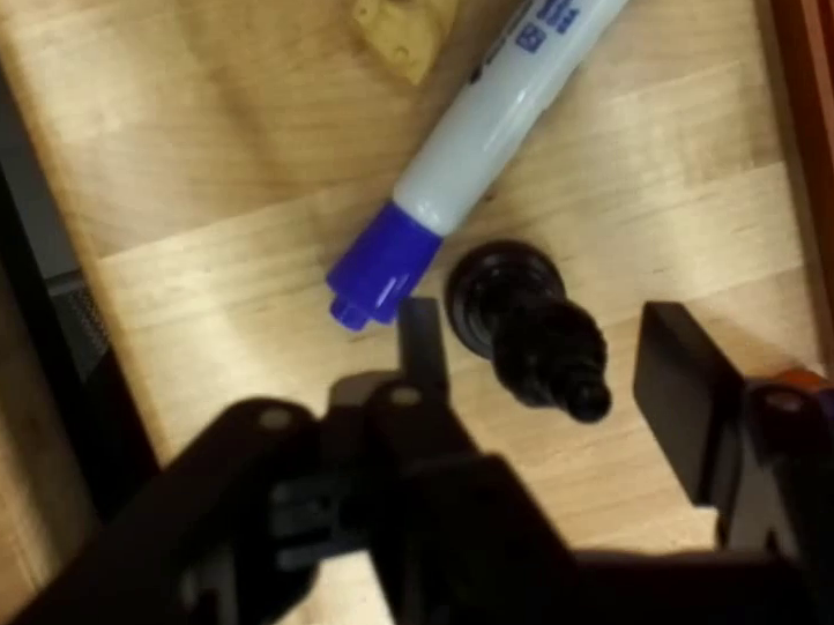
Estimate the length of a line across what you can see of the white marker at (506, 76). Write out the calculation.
Physical size ≈ 1.7 cm
Edge pixels: (484, 60), (548, 106)
Size in the image = √((548 − 484)² + (106 − 60)²) = 79 px
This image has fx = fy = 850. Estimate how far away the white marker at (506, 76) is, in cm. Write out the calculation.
Depth = focal length × physical size ÷ size in the image = 850 × 1.7 ÷ 79 = 18.3 cm
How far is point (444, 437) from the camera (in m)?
0.116
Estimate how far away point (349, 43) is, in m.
0.188
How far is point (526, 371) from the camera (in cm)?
15.2
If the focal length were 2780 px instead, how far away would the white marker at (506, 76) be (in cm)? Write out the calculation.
Depth = focal length × physical size ÷ size in the image = 2780 × 1.7 ÷ 79 = 59.8 cm
